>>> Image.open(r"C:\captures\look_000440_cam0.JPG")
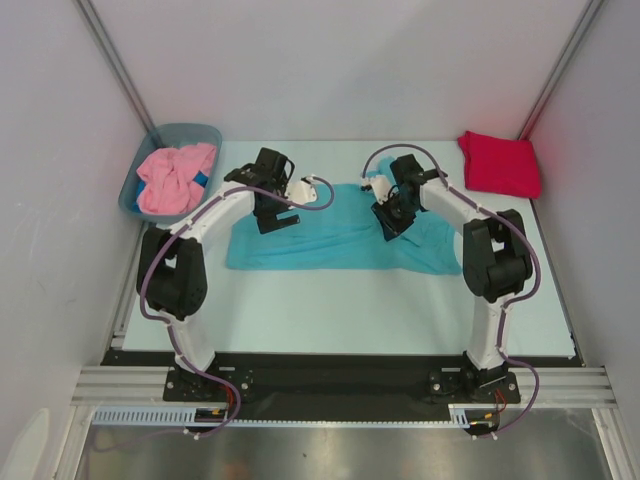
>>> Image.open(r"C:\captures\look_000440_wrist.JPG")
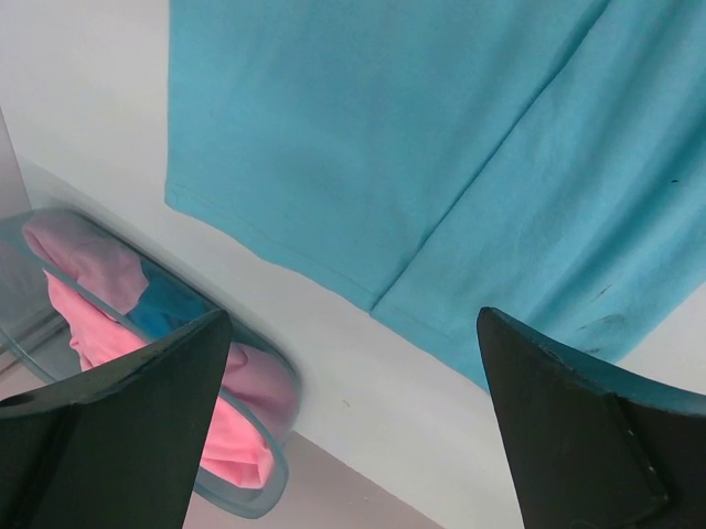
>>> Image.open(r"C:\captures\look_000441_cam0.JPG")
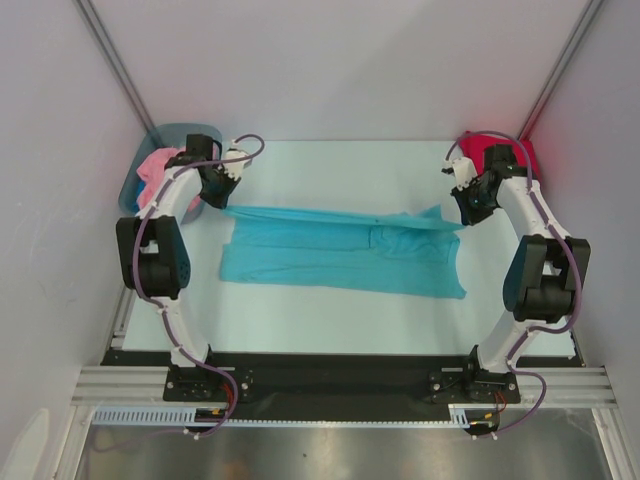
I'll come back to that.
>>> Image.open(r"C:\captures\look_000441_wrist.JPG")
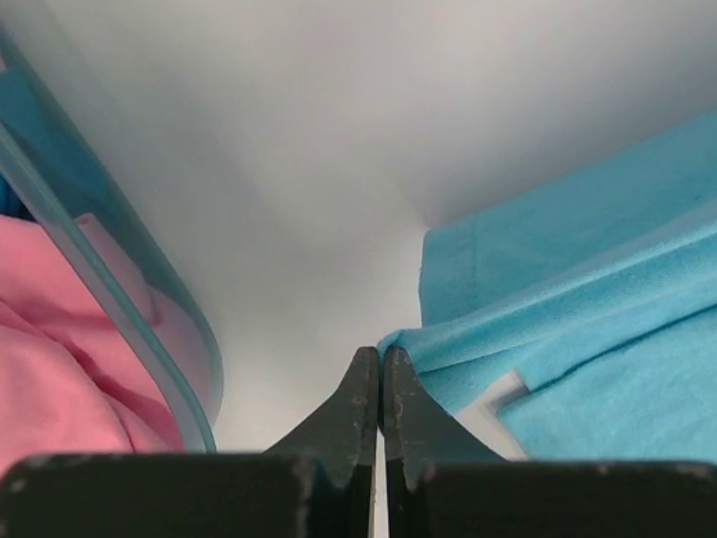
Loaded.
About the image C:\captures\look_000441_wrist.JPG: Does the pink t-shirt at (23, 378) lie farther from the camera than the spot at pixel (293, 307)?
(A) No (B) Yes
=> (A)
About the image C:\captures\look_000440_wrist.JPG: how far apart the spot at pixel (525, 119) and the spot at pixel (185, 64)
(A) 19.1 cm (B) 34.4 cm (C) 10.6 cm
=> (A)
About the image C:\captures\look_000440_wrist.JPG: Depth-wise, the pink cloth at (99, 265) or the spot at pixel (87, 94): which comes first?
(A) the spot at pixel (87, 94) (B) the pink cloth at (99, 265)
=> (A)
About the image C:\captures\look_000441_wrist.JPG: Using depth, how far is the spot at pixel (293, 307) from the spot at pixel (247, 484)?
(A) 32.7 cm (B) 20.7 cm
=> (B)
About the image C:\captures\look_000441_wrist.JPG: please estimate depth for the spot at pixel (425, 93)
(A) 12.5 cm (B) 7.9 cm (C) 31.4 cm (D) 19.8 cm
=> (D)
